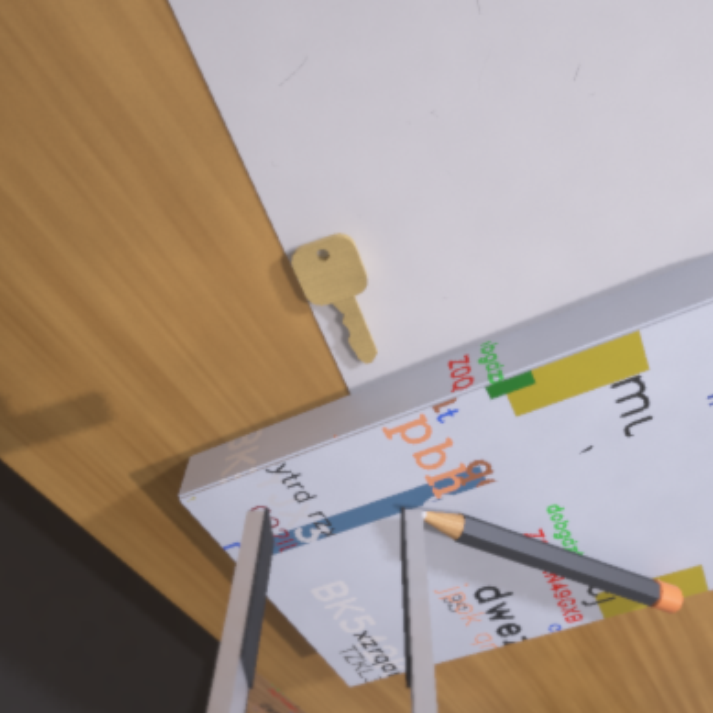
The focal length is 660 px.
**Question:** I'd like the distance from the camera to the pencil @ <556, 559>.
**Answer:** 9.1 inches

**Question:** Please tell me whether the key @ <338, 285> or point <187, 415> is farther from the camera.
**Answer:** point <187, 415>

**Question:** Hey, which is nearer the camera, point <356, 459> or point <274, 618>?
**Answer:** point <356, 459>

